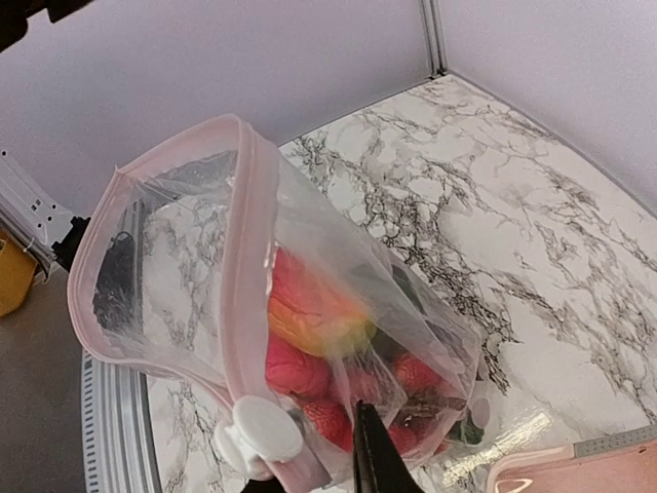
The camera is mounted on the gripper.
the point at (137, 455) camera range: 344mm
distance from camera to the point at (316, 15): 573mm
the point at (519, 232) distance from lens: 388mm
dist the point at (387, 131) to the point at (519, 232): 297mm
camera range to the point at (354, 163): 555mm
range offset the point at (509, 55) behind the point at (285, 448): 428mm
